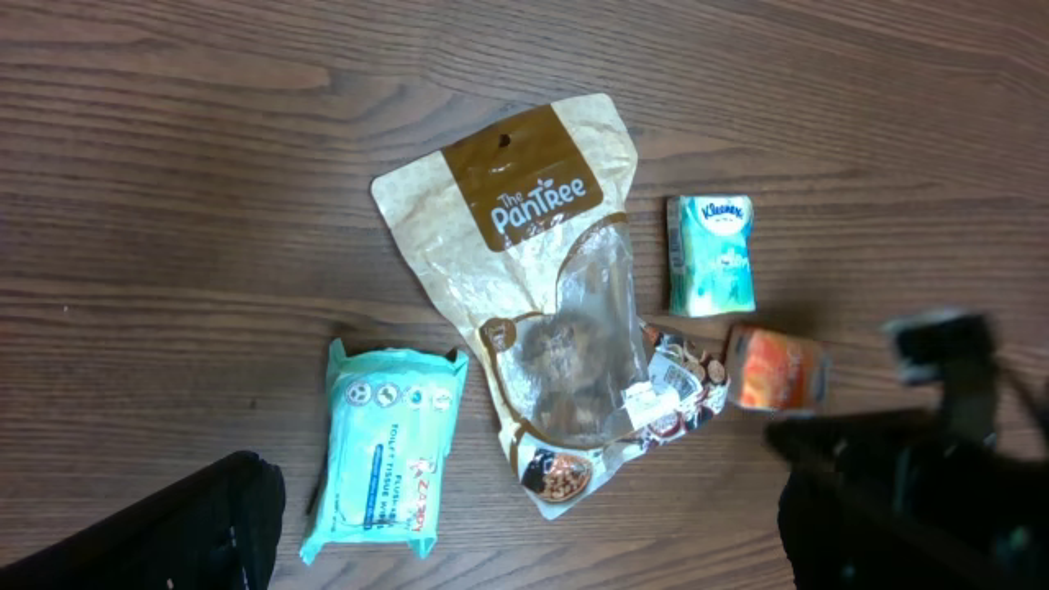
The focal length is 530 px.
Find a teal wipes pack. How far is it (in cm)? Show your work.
Location: (395, 387)
Edge pixels: (372, 540), (400, 349)
Apparent size = sqrt((400 - 372)^2 + (540 - 349)^2) = 193 px
True size: about 10.8 cm
Depth = focal length * true size / apparent size = 530 * 10.8 / 193 = 29.7 cm
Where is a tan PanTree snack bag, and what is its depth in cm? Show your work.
Location: (500, 207)
Edge pixels: (483, 129), (634, 431)
Apparent size = sqrt((634 - 483)^2 + (431 - 129)^2) = 338 px
True size: about 19.2 cm
Depth = focal length * true size / apparent size = 530 * 19.2 / 338 = 30.1 cm
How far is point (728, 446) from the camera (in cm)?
39.1
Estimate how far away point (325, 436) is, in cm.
30.8
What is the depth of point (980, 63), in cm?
40.5
